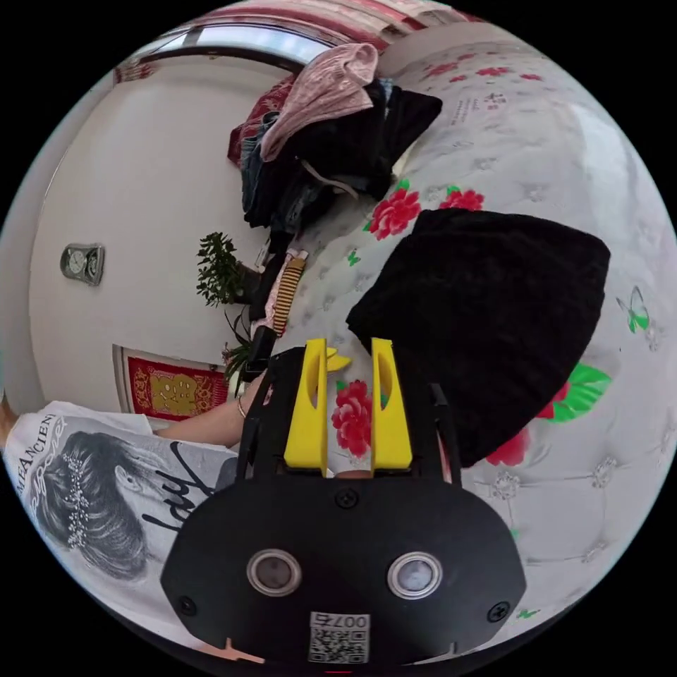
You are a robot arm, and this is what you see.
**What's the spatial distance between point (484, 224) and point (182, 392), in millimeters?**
3081mm

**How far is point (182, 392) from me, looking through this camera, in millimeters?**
2114mm

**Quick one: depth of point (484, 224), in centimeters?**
25.9cm

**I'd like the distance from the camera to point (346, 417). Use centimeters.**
47.9cm

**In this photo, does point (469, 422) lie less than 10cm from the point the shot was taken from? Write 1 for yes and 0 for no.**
0

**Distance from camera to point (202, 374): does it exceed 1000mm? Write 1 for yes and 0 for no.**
1

